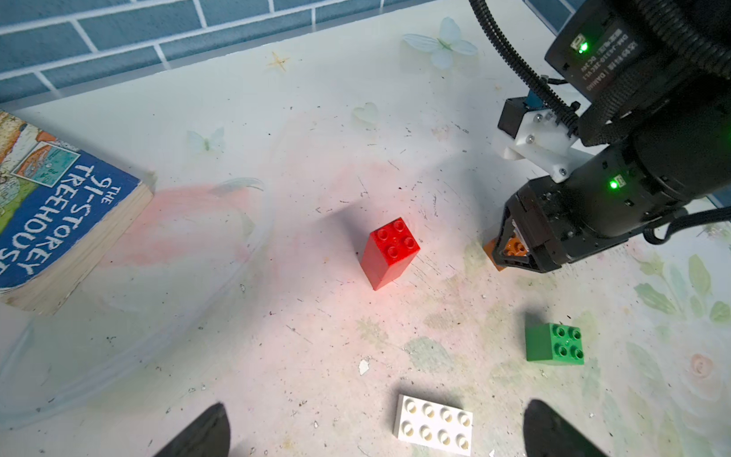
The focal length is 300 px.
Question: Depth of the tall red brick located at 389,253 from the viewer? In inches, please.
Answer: It's roughly 9.3 inches from the lens.

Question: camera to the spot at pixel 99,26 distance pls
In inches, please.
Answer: Looks like 13.6 inches.

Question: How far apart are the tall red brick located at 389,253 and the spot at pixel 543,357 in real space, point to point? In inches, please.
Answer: approx 7.1 inches

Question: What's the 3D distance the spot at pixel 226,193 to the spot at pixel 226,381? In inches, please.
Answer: Around 6.8 inches.

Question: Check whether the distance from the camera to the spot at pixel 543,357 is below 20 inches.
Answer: Yes.

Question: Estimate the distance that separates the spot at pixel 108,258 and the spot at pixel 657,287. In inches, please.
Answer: Around 23.5 inches, point to point.

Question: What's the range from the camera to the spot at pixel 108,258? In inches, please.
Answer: It's roughly 11.3 inches from the lens.

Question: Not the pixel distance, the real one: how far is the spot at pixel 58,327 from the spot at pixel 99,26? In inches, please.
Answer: It's about 11.7 inches.

